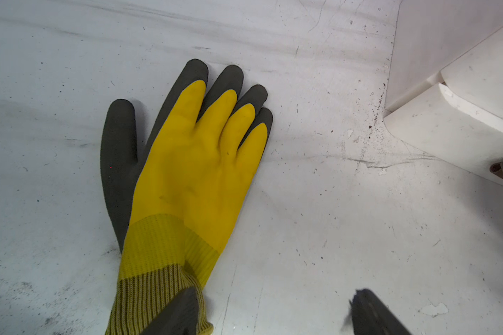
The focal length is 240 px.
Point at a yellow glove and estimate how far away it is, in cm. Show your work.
Pixel: (205, 152)
Edge pixels: (105, 195), (231, 231)
Size in pixels = √((231 − 105)² + (231 − 195)²) = 131 px
Actual size ≈ 10.2 cm
Depth = focal length × actual size / size in pixels = 240 × 10.2 / 131 = 18.7 cm
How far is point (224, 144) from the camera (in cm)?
21.1
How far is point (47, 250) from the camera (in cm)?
18.1
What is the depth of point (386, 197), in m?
0.263
